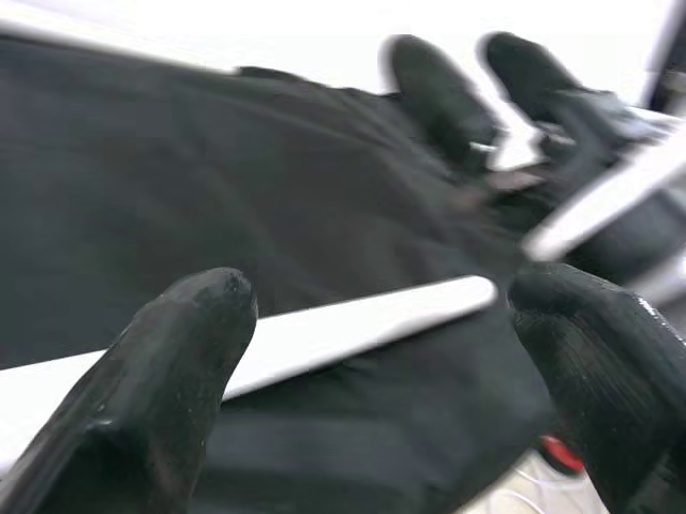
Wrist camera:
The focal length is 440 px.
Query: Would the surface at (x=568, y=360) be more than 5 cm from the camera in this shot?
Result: Yep
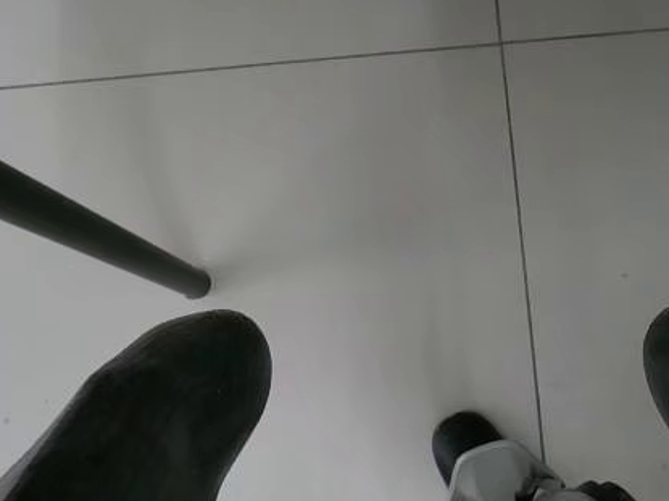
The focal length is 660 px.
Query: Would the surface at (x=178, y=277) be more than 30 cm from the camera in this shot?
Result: Yep
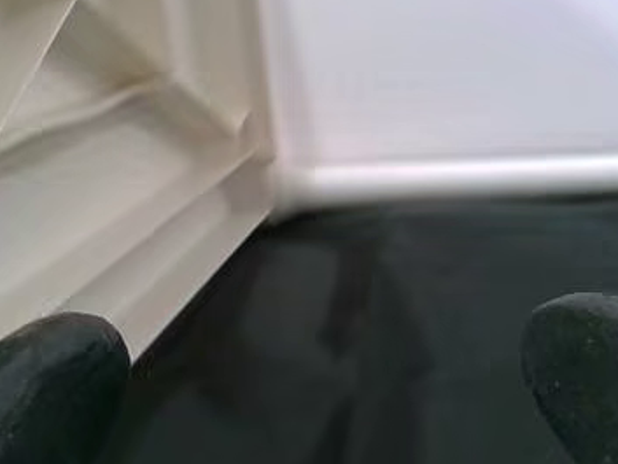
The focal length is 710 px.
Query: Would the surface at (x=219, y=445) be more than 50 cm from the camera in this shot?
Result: Nope
